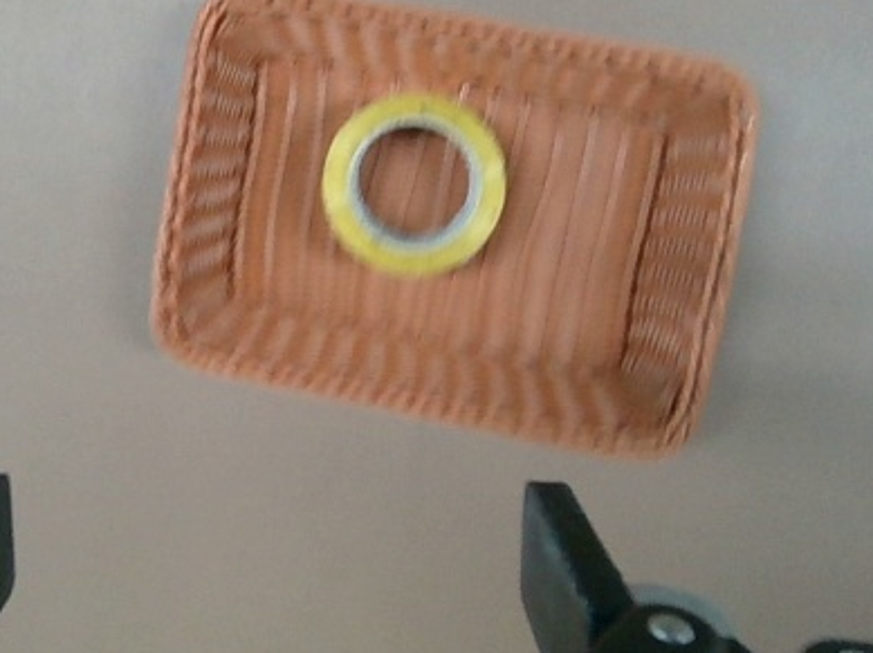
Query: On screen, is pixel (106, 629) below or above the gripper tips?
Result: below
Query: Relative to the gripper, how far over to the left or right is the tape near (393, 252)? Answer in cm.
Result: right: 5.4 cm
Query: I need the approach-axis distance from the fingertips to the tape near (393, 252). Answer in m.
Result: ~0.388 m
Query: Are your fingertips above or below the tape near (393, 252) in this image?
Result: below
